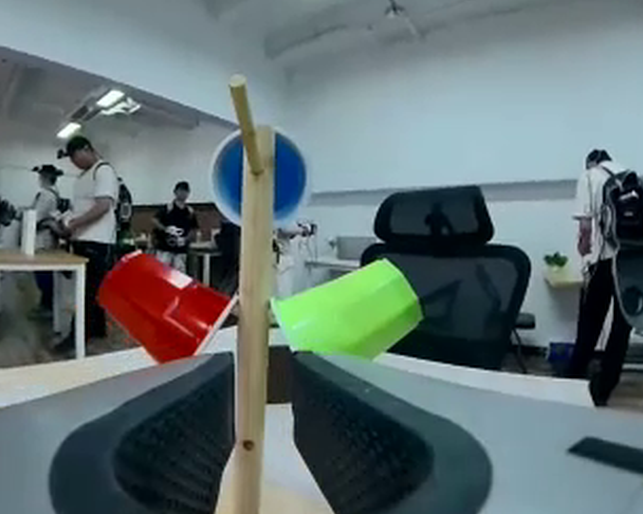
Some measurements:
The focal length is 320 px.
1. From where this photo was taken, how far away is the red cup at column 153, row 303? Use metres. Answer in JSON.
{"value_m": 0.18}
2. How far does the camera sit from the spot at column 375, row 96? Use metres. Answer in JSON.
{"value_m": 3.38}
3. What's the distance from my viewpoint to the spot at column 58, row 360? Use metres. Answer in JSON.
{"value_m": 1.84}
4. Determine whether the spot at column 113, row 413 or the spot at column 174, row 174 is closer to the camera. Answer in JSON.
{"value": "spot at column 113, row 413"}
